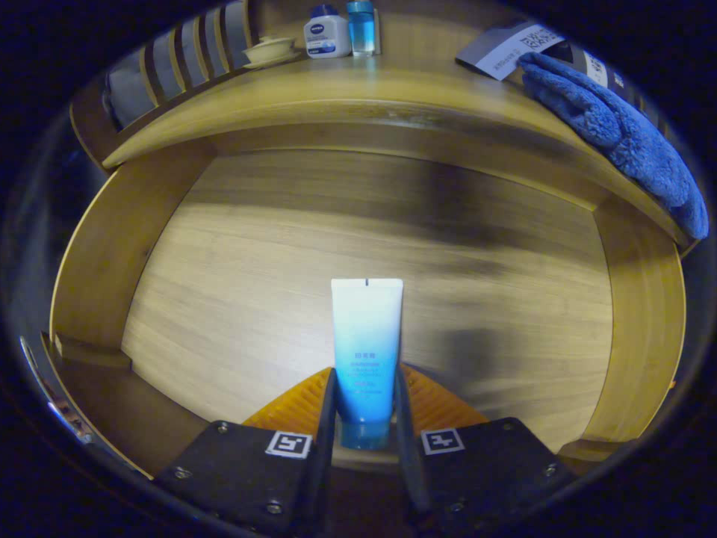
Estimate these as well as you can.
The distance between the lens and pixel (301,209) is 208 mm.
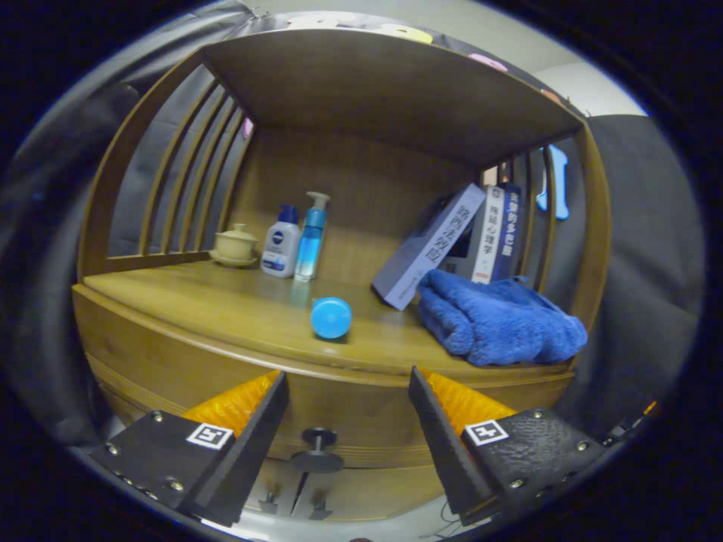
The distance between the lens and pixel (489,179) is 504 mm.
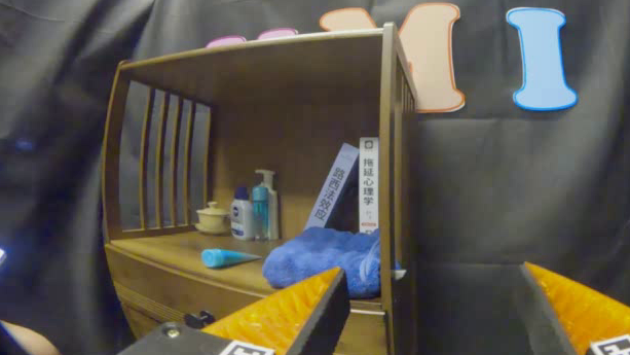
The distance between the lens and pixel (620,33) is 526 mm.
